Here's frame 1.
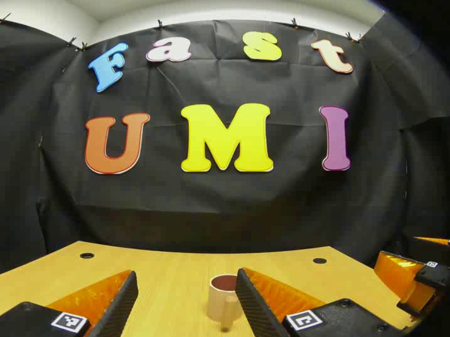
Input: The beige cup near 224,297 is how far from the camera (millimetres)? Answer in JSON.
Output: {"estimate_mm": 267}
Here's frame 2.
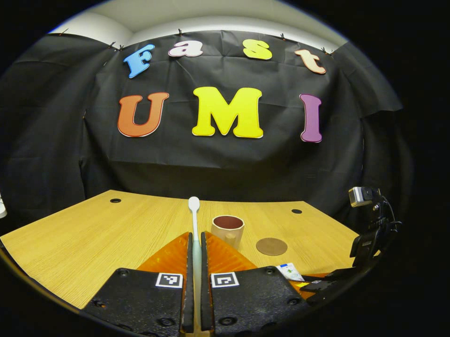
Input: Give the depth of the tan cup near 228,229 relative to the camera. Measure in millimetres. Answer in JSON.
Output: {"estimate_mm": 278}
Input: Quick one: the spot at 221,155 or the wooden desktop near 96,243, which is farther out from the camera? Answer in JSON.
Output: {"estimate": "spot at 221,155"}
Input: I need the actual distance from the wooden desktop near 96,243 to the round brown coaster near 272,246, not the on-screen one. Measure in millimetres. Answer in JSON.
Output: {"estimate_mm": 452}
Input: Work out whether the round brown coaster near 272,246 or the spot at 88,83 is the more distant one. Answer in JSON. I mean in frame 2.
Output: {"estimate": "spot at 88,83"}
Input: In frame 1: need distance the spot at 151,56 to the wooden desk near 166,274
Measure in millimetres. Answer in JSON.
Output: {"estimate_mm": 1000}
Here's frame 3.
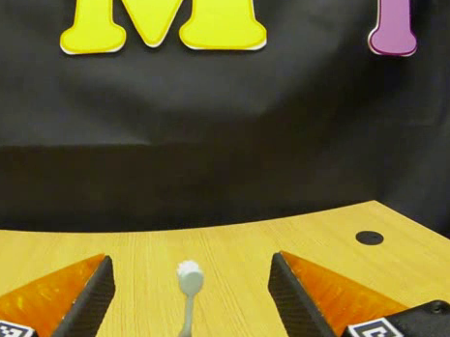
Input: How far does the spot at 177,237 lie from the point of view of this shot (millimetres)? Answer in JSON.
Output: {"estimate_mm": 484}
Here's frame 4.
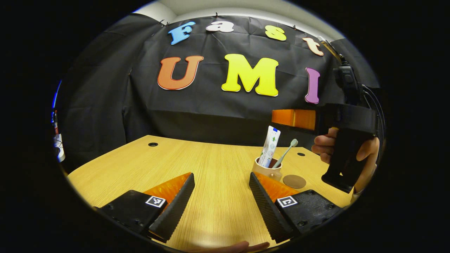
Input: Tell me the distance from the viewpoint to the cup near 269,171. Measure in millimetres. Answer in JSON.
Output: {"estimate_mm": 225}
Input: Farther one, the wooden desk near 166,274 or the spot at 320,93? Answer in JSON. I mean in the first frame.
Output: {"estimate": "spot at 320,93"}
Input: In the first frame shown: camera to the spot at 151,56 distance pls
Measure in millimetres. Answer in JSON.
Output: {"estimate_mm": 757}
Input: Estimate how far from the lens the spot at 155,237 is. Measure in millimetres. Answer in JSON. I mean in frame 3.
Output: {"estimate_mm": 480}
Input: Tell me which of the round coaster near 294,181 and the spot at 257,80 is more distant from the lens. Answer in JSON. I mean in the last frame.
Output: {"estimate": "spot at 257,80"}
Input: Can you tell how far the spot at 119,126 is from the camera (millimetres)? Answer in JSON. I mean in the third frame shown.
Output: {"estimate_mm": 436}
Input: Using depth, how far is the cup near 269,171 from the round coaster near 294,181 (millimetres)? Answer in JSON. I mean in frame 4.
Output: {"estimate_mm": 158}
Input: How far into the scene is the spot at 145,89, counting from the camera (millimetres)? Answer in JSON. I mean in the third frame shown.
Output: {"estimate_mm": 432}
